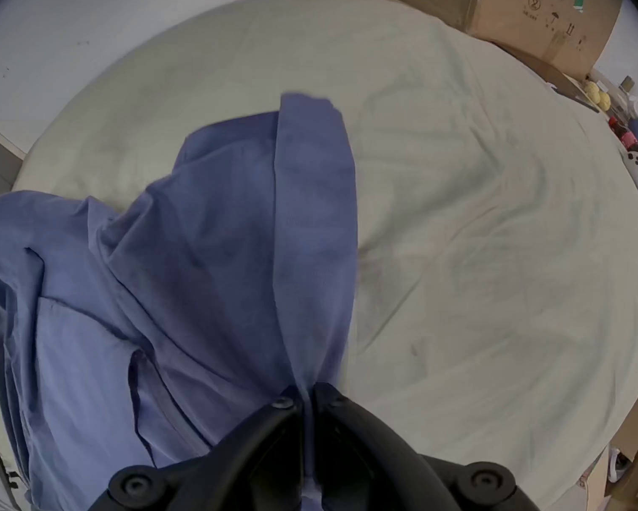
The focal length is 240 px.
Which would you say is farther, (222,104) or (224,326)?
(222,104)

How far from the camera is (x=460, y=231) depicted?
5.16 inches

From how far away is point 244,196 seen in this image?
0.427ft

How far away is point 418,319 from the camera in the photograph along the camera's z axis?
11.6 cm

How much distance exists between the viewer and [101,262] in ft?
0.389

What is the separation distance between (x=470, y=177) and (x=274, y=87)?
7.20 inches

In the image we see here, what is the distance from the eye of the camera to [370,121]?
0.164 metres

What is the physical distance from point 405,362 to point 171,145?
0.800ft

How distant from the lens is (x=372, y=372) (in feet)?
0.358

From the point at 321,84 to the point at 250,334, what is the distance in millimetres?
212

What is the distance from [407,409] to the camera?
105mm

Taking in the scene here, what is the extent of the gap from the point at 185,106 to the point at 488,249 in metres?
0.297

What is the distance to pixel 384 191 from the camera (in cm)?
14.2

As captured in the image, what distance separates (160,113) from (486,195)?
320 millimetres

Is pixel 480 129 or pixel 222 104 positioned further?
pixel 222 104

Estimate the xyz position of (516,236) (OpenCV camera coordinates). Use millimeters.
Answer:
(134, -17, 129)

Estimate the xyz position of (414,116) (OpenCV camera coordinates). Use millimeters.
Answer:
(76, -113, 165)

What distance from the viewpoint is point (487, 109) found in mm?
172

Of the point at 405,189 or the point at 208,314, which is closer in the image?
the point at 208,314

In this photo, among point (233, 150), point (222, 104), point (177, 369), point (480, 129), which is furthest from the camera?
point (222, 104)

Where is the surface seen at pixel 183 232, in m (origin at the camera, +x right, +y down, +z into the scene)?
(-0.080, -0.016, 0.128)

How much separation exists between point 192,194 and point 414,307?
0.143 meters

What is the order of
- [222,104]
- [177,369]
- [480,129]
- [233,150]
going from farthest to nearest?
[222,104] > [480,129] > [233,150] > [177,369]
